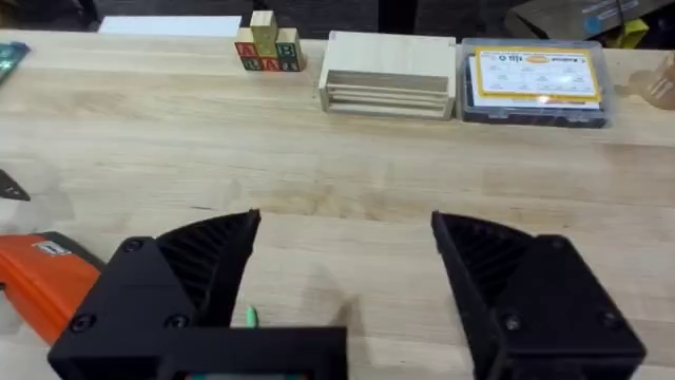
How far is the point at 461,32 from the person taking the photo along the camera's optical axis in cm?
181.1

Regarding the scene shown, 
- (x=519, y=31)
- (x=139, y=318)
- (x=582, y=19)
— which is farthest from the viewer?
(x=519, y=31)

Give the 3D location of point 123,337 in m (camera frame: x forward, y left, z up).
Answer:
(0.104, 0.059, -0.041)

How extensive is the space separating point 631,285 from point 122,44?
82.6cm

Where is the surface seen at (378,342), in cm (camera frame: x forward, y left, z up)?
(42.3, -3.9, -17.3)

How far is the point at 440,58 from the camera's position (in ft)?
1.776

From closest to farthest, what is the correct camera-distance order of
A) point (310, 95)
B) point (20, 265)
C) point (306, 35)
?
point (20, 265)
point (310, 95)
point (306, 35)

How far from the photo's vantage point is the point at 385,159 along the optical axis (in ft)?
1.744

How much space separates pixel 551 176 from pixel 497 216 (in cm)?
9.7

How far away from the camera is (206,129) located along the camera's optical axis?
57.3 centimetres

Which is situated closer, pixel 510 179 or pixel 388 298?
pixel 388 298

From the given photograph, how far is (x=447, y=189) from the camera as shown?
0.505 meters

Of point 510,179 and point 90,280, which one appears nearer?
point 90,280

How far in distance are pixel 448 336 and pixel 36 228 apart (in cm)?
54.1

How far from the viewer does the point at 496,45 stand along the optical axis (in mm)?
566

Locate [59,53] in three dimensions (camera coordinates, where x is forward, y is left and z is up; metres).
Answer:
(0.669, 0.491, 0.228)

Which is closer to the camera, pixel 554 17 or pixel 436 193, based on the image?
pixel 436 193

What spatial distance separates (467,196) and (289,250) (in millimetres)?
237

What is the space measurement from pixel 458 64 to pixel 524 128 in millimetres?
137

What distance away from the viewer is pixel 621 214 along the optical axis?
475 millimetres

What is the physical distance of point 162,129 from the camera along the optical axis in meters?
0.578

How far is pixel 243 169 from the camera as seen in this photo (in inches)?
21.15

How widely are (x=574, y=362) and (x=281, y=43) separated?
55.3 centimetres
